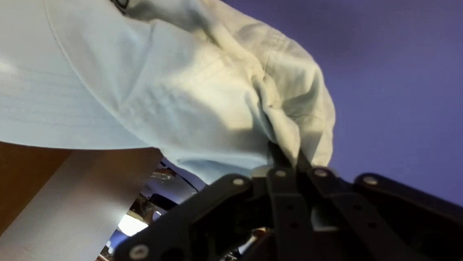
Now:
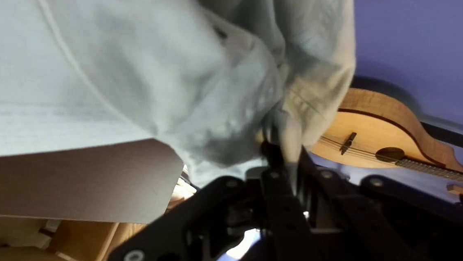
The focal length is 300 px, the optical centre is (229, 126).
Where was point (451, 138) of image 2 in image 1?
hidden
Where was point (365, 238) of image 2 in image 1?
on the gripper
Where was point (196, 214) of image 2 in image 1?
on the gripper
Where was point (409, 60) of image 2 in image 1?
hidden
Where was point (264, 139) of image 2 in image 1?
moved
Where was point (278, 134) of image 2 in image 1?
moved
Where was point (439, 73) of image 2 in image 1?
hidden
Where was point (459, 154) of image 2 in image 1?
hidden
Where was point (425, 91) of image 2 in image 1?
hidden
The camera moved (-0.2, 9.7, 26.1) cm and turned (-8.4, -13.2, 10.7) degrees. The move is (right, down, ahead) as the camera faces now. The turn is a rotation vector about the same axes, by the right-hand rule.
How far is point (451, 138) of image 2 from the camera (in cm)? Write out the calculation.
In image 1: hidden, so can't triangulate
Depth by eye ~ 64.3 cm
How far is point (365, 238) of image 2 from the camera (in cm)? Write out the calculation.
In image 1: it moves with the camera, so can't triangulate
Depth by eye ~ 8.3 cm
